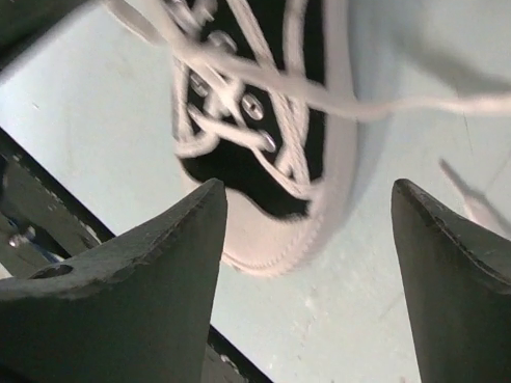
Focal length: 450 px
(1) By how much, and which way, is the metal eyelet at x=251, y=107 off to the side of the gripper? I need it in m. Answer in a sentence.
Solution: Taken left-right from the claw, the metal eyelet at x=251, y=107 is located 0.023 m left.
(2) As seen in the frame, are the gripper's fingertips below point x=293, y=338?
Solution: No.
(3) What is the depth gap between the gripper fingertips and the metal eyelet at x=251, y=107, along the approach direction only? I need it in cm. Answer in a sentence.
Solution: In the gripper's forward direction, the gap from the tips to the metal eyelet at x=251, y=107 measures 4.4 cm.
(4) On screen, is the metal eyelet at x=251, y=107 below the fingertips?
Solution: No.
